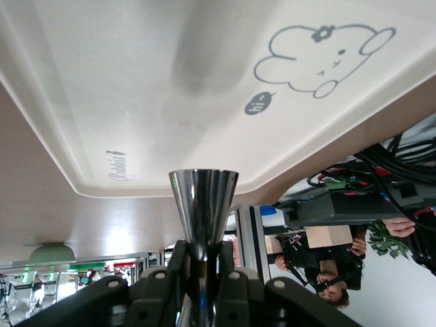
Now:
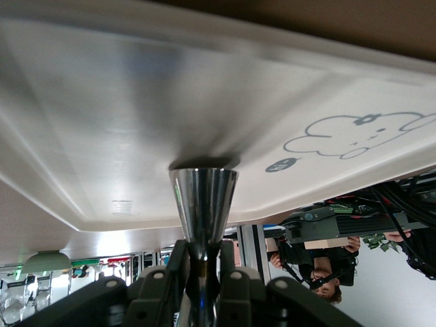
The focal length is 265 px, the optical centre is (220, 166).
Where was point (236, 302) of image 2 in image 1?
on the gripper
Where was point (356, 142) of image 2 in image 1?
[323, 70]
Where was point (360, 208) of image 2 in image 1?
[351, 179]
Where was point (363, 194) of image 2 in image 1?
[354, 166]
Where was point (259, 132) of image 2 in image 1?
[226, 47]
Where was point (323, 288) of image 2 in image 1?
[329, 291]
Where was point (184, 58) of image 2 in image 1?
out of view
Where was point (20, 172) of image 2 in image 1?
[16, 79]
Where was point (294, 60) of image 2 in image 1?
out of view
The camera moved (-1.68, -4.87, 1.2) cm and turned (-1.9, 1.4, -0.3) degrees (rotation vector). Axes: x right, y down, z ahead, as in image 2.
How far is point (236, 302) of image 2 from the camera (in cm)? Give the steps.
Same point in image 1: it moves with the camera, so can't triangulate
Depth by eye ≈ 9.2 cm
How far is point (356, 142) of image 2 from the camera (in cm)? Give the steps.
Same point in image 1: (323, 70)
Lens distortion: small
Without the rotation = (323, 70) rotated by (1.9, -1.4, 0.3) degrees = (317, 61)
Disparity in y = 61 − 142 = -81 px
Pixels from centre = 61 − 166 = -105 px
Depth = (focal length × move down − pixels from centre × move ahead) ÷ disparity = (265 × (-4.87) − (-105) × 1.2) ÷ (-81) = (-1290.55 − (-126)) ÷ (-81) = -1164.55 ÷ (-81) = 14.4 cm
